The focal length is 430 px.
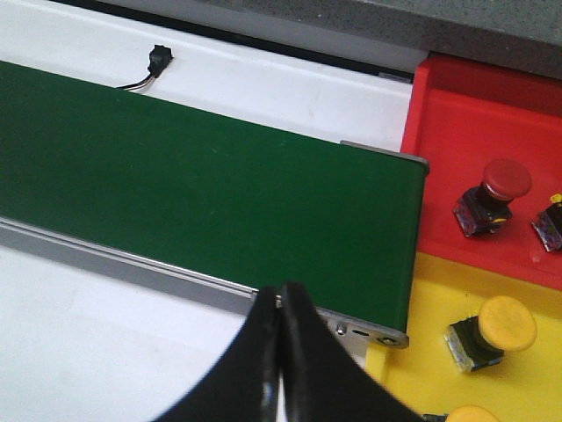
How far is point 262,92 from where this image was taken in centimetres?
50.2

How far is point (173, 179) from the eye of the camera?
35.2 centimetres

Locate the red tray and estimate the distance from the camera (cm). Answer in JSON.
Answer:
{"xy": [448, 132], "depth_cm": 47.5}

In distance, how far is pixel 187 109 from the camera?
0.389 metres

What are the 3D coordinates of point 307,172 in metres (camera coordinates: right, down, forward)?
(0.025, -0.023, 0.360)

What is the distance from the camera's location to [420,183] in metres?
0.358

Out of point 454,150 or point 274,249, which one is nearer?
point 274,249

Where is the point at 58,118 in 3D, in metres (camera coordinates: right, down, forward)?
(-0.192, -0.072, 0.382)

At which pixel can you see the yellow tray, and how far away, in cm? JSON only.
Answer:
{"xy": [421, 360], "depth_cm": 34.9}

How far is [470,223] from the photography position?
15.48 inches

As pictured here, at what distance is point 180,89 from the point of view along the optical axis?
50.2cm

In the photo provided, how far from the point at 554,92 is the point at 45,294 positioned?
0.539 meters

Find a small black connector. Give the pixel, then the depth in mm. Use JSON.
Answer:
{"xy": [159, 57], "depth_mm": 518}

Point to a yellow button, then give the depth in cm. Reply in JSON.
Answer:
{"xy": [496, 330], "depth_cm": 28.8}

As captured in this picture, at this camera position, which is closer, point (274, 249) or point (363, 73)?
point (274, 249)

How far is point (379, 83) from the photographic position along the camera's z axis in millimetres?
515

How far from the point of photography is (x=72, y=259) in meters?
0.387

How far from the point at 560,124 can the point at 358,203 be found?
0.298 metres

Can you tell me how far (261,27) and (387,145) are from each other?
0.692ft

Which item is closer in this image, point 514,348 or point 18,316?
point 514,348

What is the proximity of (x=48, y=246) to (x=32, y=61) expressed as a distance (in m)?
0.260

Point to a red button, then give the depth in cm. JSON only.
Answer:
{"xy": [498, 192], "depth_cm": 35.0}
